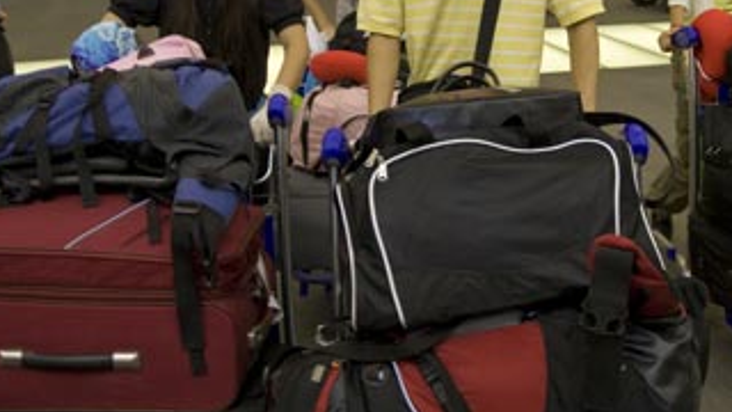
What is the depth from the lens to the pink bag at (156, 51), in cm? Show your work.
Opposite edges: (106, 66), (205, 53)
Actual size across the view ≈ 25.0 cm
Apparent size = √((205 - 106)² + (66 - 53)²) = 100 px
Focal length ≈ 1010 px
Depth = focal length × actual size / apparent size = 1010 × 25.0 / 100 = 252.5 cm
